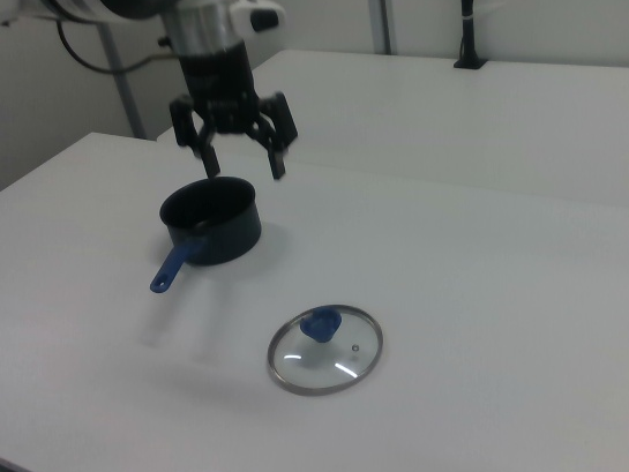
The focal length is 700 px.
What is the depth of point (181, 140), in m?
0.85
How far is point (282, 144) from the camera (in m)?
0.81
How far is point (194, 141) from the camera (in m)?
0.86
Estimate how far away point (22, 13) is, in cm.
68.9
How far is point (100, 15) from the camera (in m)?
0.67
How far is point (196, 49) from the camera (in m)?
0.74
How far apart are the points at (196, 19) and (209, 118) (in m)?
0.13
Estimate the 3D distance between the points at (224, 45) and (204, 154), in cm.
15.2
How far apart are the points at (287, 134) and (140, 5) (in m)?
0.23
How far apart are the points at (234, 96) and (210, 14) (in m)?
0.10
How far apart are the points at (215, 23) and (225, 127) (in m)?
0.13
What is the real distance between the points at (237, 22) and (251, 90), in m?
0.08
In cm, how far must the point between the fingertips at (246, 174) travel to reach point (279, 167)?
5.5
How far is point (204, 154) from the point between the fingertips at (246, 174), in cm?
5.6
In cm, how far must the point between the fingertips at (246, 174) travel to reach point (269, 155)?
5.8
